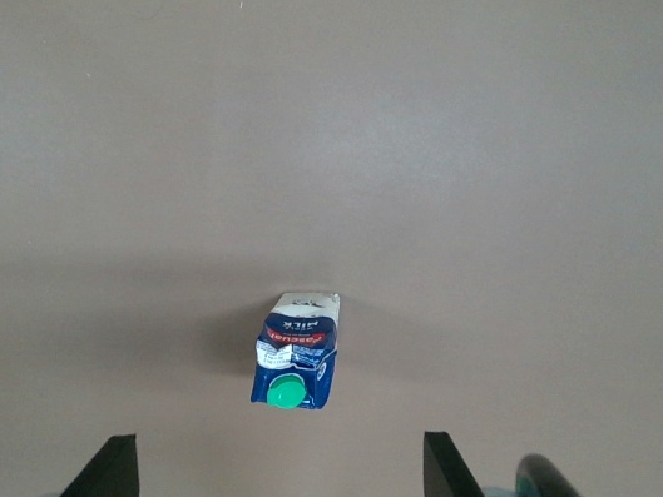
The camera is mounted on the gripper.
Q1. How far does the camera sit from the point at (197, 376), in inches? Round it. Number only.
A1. 25

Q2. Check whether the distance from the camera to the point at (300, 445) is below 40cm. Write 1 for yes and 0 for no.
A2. 0

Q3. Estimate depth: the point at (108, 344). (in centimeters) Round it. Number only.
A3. 62

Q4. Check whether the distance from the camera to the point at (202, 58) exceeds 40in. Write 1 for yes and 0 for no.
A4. 0

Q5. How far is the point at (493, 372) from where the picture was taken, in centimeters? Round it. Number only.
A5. 64

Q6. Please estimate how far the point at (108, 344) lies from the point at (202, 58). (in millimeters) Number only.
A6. 384

